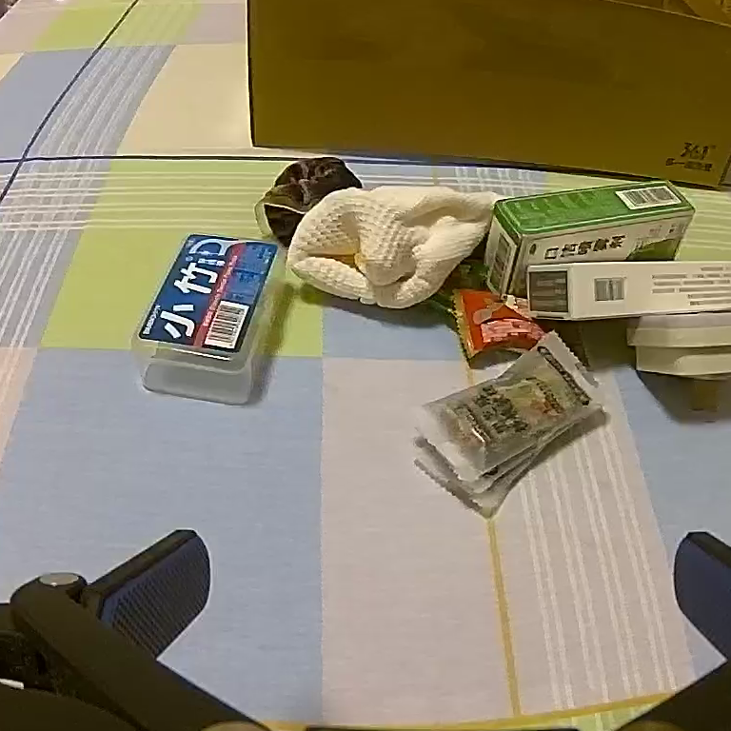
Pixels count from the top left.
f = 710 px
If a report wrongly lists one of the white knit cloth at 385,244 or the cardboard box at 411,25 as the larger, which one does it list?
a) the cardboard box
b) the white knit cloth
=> b
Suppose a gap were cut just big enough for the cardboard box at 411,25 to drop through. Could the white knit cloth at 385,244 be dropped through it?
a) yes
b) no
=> a
